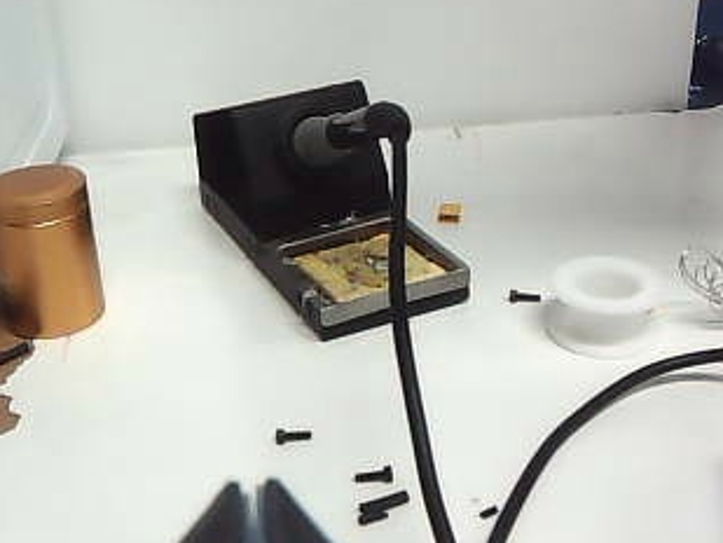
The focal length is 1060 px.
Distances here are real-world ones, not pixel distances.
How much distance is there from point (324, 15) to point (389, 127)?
0.894 ft

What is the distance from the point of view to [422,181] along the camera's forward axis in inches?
23.49

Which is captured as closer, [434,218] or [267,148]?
[267,148]

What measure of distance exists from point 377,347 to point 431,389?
0.116ft

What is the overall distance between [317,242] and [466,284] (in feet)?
0.242

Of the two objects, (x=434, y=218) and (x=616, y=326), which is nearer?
(x=616, y=326)

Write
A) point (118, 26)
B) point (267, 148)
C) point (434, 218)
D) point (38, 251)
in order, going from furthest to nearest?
point (118, 26) → point (434, 218) → point (267, 148) → point (38, 251)

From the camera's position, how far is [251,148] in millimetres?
495

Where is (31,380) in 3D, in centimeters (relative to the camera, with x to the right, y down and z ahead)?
(-13.6, 4.5, 43.0)

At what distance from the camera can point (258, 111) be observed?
1.619 ft

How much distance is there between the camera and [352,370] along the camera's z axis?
0.435m

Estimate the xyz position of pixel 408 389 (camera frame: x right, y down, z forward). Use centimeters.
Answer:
(1.4, 3.6, 33.3)

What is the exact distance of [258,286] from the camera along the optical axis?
494 mm

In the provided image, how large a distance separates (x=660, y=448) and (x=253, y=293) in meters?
0.187

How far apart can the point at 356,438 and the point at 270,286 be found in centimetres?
11.7

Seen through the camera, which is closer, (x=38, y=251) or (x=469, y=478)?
(x=469, y=478)

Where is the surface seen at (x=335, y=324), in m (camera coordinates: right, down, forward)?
(-0.011, 0.022, 0.453)

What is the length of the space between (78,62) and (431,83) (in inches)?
8.57

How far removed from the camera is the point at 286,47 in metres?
0.641

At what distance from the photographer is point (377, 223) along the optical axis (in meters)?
0.517

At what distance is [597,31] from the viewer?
66.3cm

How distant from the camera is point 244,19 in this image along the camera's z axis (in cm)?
62.9

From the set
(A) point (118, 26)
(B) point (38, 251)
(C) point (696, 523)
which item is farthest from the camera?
(A) point (118, 26)
